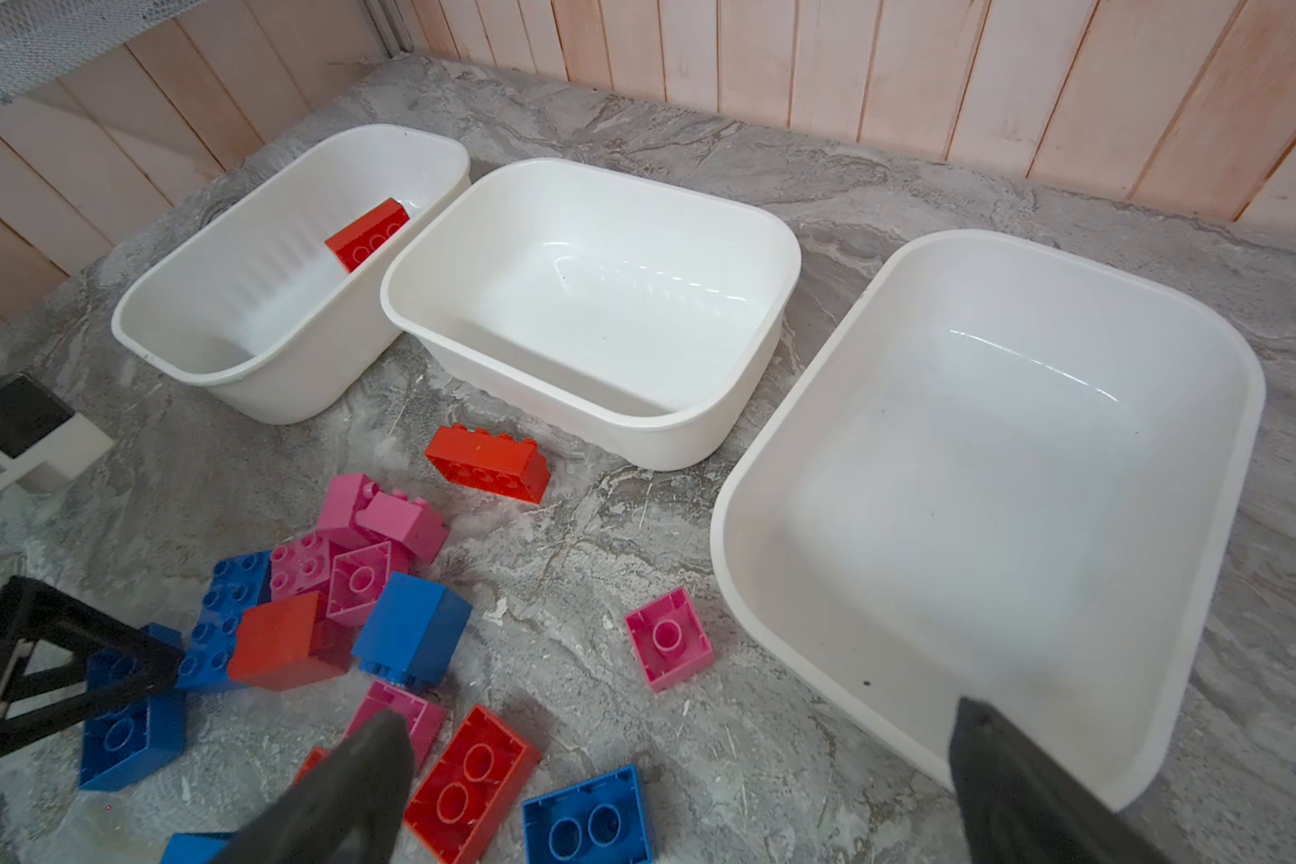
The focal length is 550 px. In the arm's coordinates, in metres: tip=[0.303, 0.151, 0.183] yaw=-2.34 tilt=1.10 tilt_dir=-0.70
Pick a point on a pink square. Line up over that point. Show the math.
Pink square: pixel (674, 650)
Going straight down, the gripper lands at: (721, 804)
Error right in the picture ≈ -0.017 m
Error up in the picture ≈ 0.053 m
Picture right, in the arm's axes = (cos(yaw), sin(yaw)) = (cos(-2.34), sin(-2.34)) = (-0.696, -0.718)
Picture up, in the arm's axes = (-sin(yaw), cos(yaw)) = (0.718, -0.696)
Move = error right × picture right + error up × picture up = -0.017 × (-0.696, -0.718) + 0.053 × (0.718, -0.696) = (0.050, -0.025) m
Goal = tip + move = (0.303, 0.151) + (0.050, -0.025) = (0.353, 0.126) m
Distance to move = √(0.050² + (-0.025)²) = 0.056 m
Lined up to begin with (within 0.02 m)? 0.056 ≥ 0.02, so no
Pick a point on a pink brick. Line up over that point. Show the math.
Pink brick: pixel (363, 568)
Going straight down, the gripper lands at: (721, 804)
Error right in the picture ≈ -0.181 m
Error up in the picture ≈ 0.099 m
Picture right, in the arm's axes = (cos(yaw), sin(yaw)) = (cos(-2.34), sin(-2.34)) = (-0.696, -0.718)
Picture up, in the arm's axes = (-sin(yaw), cos(yaw)) = (0.718, -0.696)
Move = error right × picture right + error up × picture up = -0.181 × (-0.696, -0.718) + 0.099 × (0.718, -0.696) = (0.197, 0.061) m
Goal = tip + move = (0.303, 0.151) + (0.197, 0.061) = (0.500, 0.212) m
Distance to move = √(0.197² + 0.061²) = 0.206 m
Lined up to begin with (within 0.02 m)? 0.206 ≥ 0.02, so no
